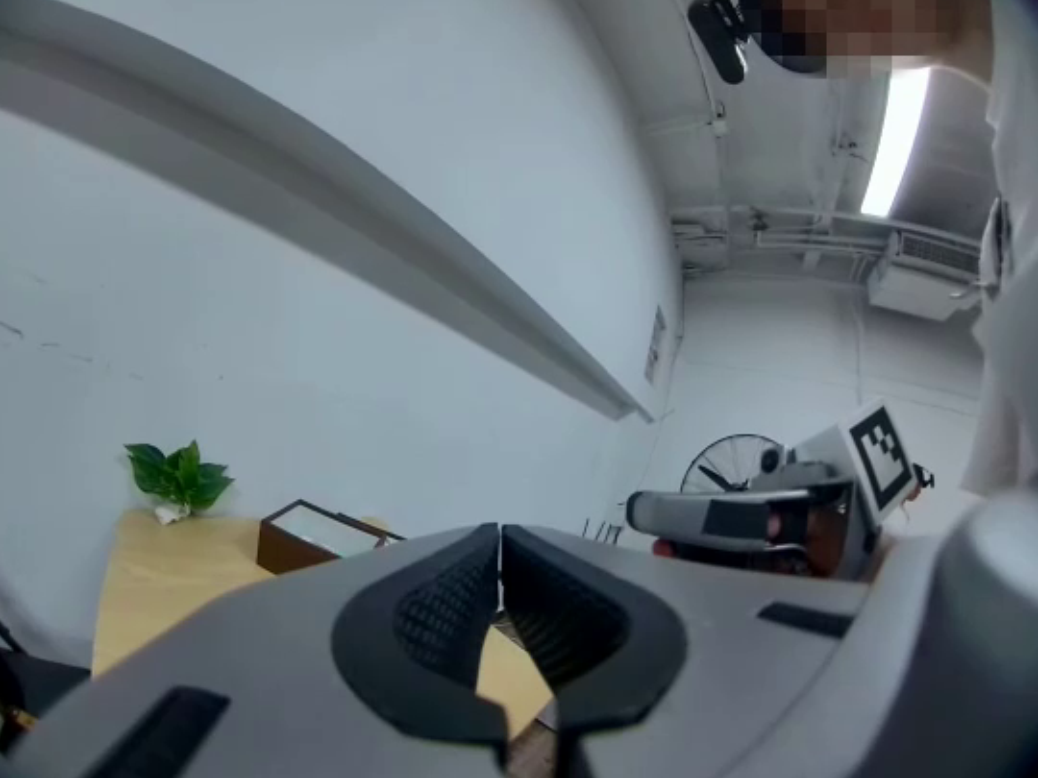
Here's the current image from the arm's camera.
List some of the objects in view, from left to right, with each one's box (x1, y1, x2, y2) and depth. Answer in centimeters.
- brown wooden box: [258, 499, 402, 574]; 38.9 cm
- black fan: [680, 434, 782, 494]; 151.2 cm

